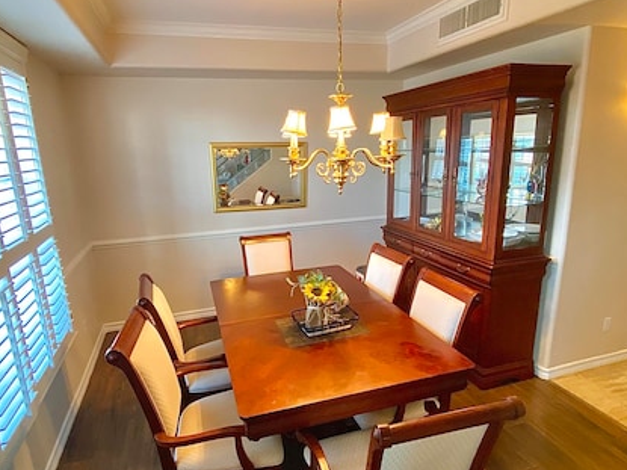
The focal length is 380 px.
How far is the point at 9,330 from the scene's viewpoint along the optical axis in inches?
65.5

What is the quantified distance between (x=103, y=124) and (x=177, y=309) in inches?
75.4

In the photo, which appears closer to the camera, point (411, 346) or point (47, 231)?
point (411, 346)

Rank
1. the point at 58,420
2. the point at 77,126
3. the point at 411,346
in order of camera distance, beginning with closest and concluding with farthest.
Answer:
the point at 411,346 < the point at 58,420 < the point at 77,126

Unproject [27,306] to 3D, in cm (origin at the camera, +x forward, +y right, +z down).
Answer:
(190, -149, 37)

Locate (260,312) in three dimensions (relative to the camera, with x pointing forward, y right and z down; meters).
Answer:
(2.26, -0.32, 0.46)

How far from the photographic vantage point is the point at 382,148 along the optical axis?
2095 mm

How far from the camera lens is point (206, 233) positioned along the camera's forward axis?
3.86 meters

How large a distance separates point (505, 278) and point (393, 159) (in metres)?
1.32

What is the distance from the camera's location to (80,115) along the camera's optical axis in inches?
131

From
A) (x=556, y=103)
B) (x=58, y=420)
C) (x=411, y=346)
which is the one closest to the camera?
(x=411, y=346)

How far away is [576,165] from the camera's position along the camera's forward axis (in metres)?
2.63

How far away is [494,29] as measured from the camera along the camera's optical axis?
2.51m

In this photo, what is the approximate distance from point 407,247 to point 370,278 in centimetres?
87

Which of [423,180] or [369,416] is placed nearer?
[369,416]

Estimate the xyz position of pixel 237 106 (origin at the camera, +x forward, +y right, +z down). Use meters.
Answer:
(3.71, -0.75, -1.24)

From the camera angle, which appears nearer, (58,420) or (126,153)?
(58,420)

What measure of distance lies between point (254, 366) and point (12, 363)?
1085 mm

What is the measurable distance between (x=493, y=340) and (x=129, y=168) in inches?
134

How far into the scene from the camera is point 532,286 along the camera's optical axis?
283 centimetres

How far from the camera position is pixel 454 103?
2.88m

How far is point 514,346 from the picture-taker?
2.86 meters

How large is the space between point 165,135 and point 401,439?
337 cm
